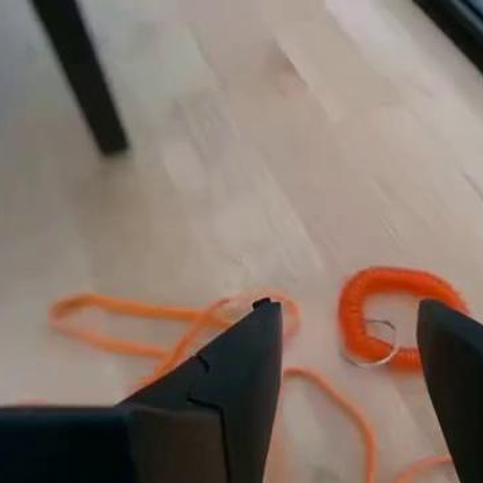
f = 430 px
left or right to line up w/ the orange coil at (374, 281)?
Confirmed: right.
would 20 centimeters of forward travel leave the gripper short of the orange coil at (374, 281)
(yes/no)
No
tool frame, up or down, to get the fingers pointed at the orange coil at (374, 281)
It's down.
